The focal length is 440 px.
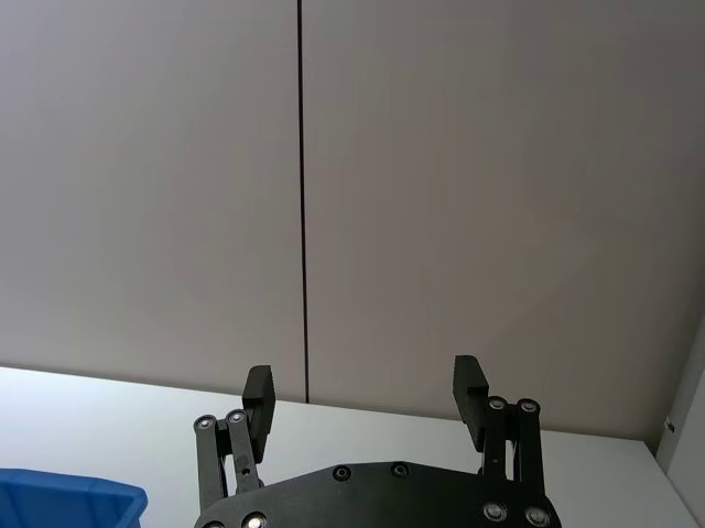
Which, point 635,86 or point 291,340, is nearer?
point 635,86

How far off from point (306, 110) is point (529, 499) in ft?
1.40

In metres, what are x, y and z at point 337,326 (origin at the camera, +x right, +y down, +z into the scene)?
(-0.016, 0.077, 0.545)

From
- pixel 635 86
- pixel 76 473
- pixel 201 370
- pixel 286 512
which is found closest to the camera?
pixel 286 512

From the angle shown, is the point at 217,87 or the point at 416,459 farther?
the point at 416,459

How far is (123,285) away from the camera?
1.891 feet

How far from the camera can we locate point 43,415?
1.793 ft

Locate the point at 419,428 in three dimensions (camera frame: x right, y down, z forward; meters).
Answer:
(0.086, 0.206, 0.542)

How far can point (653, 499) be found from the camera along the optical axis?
0.45 m

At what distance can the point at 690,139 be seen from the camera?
405 millimetres

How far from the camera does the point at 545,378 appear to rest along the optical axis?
0.52 metres

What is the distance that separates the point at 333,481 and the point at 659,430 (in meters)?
0.58

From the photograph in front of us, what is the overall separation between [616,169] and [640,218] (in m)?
0.06

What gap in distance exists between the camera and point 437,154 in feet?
1.48

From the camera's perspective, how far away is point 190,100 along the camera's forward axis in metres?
0.47

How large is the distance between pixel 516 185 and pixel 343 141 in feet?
0.61

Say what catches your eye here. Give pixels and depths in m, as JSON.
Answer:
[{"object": "grey wall", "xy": [496, 164], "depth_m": 0.444}]

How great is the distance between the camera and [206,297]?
1.842ft
